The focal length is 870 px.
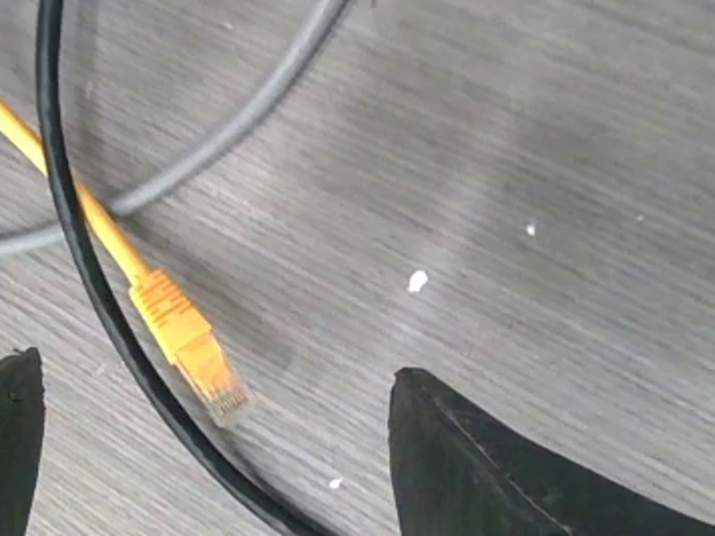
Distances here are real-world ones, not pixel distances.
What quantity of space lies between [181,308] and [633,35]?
0.12 metres

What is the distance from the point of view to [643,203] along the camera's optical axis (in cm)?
19.5

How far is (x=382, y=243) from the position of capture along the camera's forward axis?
0.21m

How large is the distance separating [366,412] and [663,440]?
69 mm

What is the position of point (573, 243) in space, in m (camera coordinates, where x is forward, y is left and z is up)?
(0.202, -0.047, 0.005)

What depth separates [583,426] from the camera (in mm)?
211

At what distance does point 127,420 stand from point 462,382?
103 millimetres

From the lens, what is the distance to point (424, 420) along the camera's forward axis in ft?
0.40

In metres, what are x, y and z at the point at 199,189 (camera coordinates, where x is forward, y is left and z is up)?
(0.227, 0.042, 0.021)

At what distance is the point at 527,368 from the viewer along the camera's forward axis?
0.21 metres

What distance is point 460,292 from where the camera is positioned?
0.21m

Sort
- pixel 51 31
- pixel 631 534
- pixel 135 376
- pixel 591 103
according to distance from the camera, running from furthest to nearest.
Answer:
pixel 135 376 > pixel 51 31 > pixel 591 103 > pixel 631 534

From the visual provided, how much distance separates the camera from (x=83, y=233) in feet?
0.74

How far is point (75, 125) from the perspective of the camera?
0.770 ft

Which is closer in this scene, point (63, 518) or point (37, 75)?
point (37, 75)

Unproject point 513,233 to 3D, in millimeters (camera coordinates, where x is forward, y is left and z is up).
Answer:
(205, -34, 8)

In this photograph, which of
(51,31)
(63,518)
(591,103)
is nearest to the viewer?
(591,103)

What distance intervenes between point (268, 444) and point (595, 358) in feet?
0.29

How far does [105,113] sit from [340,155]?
0.07m

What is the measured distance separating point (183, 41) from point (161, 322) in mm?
72

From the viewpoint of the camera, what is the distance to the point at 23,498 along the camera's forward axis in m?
0.13

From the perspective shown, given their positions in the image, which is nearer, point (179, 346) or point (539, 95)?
point (539, 95)

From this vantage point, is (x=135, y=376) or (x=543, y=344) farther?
(x=135, y=376)
